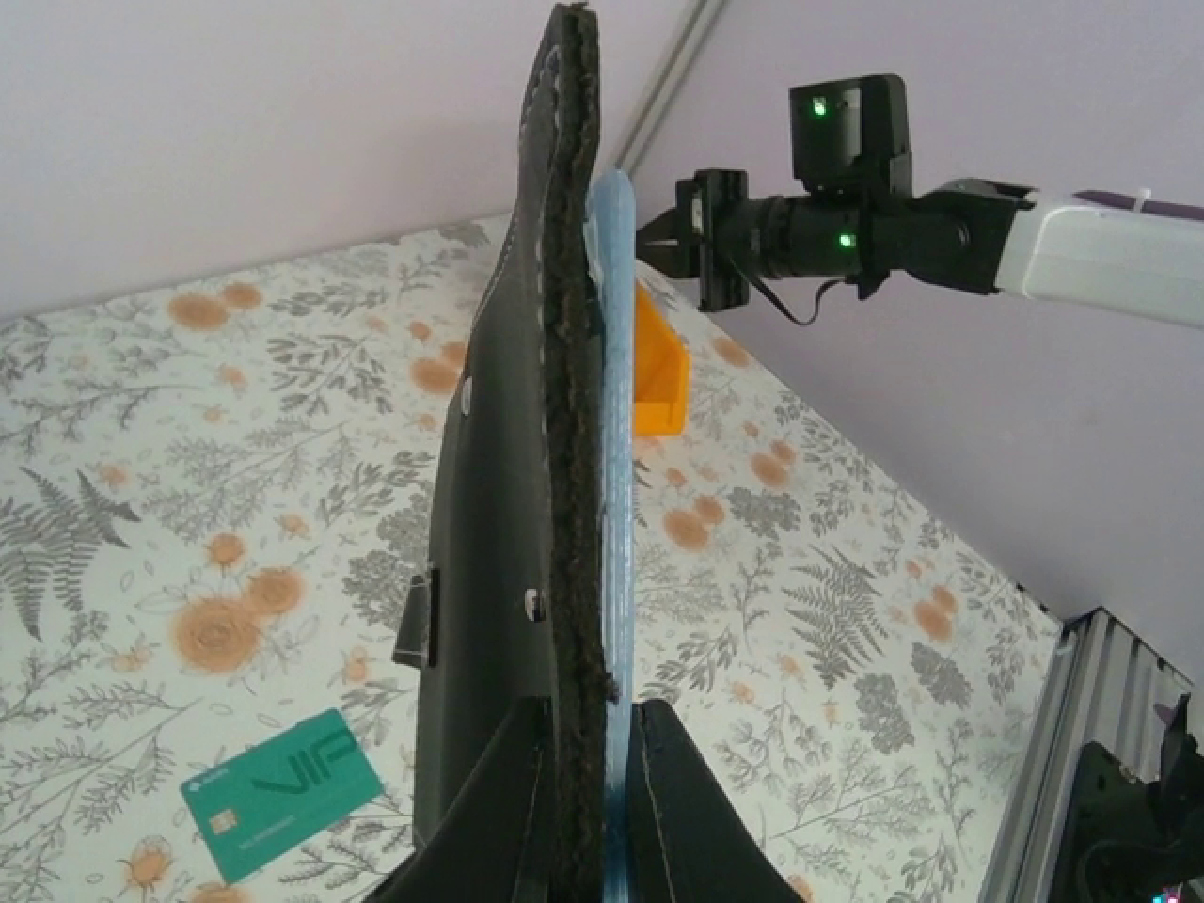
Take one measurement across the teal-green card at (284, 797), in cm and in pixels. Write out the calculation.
Real span ≈ 5.3 cm
Edge pixels: (258, 746), (306, 840)
Span in pixels = √((306 − 258)² + (840 − 746)²) = 106 px
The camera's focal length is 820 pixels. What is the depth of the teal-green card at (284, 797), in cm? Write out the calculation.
Depth = focal length × real span ÷ span in pixels = 820 × 5.3 ÷ 106 = 41.0 cm
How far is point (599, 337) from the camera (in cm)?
7.5
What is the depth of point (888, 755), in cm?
59.7
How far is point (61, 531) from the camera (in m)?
0.445
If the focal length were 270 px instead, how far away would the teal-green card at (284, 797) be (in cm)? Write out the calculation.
Depth = focal length × real span ÷ span in pixels = 270 × 5.3 ÷ 106 = 13.5 cm
